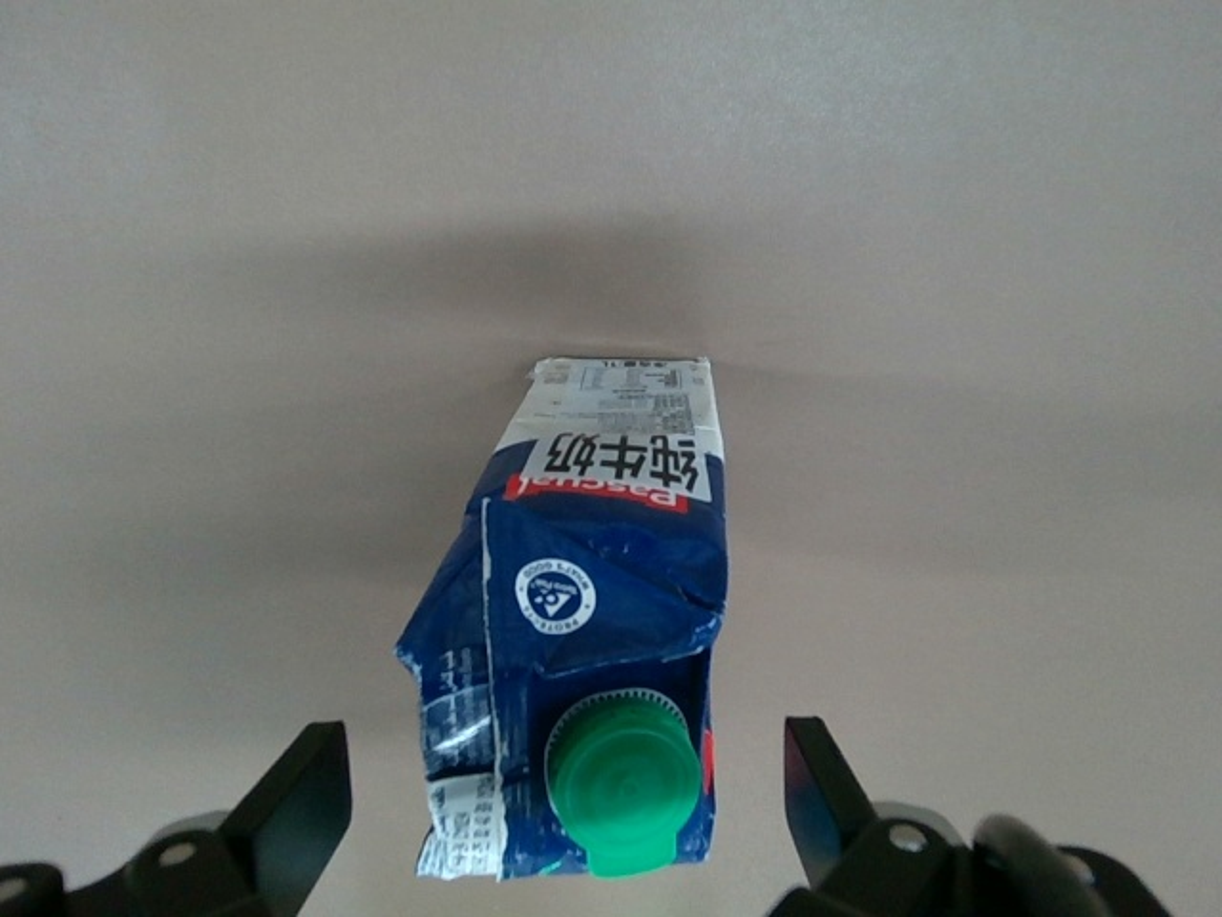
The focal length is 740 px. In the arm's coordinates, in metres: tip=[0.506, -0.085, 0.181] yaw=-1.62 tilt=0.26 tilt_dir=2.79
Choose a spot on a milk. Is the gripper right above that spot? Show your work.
Milk: pixel (583, 631)
Spot straight below the gripper: (566, 730)
Error right in the picture: about 0.005 m
Error up in the picture: about 0.026 m
Picture right, in the arm's axes = (cos(yaw), sin(yaw)) = (cos(-1.62), sin(-1.62)) = (-0.049, -0.999)
Picture up, in the arm's axes = (-sin(yaw), cos(yaw)) = (0.999, -0.049)
Move = error right * picture right + error up * picture up = 0.005 * (-0.049, -0.999) + 0.026 * (0.999, -0.049) = (0.026, -0.006) m
Goal = tip + move = (0.506, -0.085) + (0.026, -0.006) = (0.532, -0.091) m
Length of the move = sqrt(0.026^2 + (-0.006)^2) = 0.027 m
Lined up (within 0.02 m)? 0.027 >= 0.02, so no
